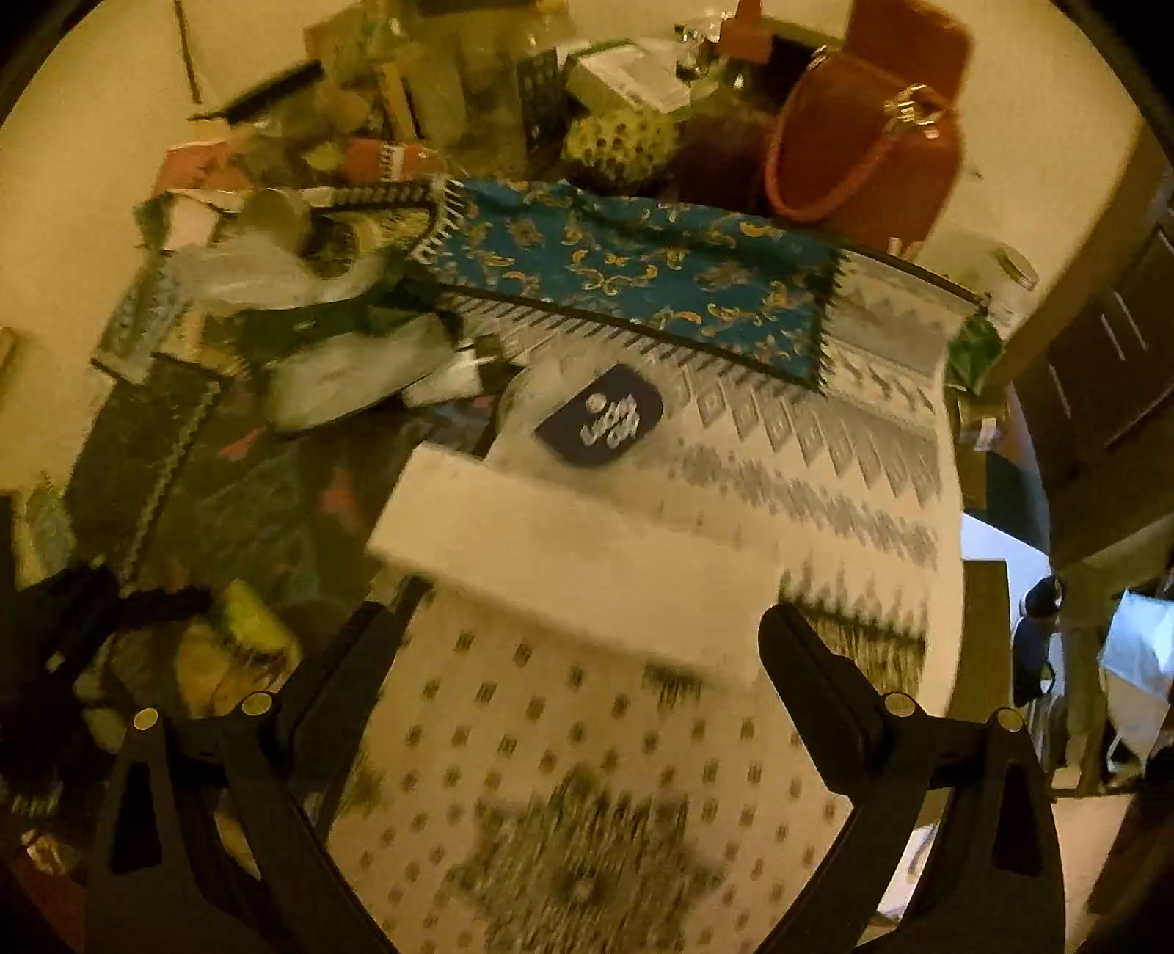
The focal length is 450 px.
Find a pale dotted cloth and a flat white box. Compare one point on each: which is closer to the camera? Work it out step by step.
Pale dotted cloth: at (588, 771), depth ≈ 14.0 cm
Flat white box: at (573, 558), depth ≈ 16.1 cm
Comparison: 14.0 < 16.1
Answer: pale dotted cloth
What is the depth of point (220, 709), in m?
0.133
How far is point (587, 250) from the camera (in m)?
0.239
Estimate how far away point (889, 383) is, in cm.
19.9
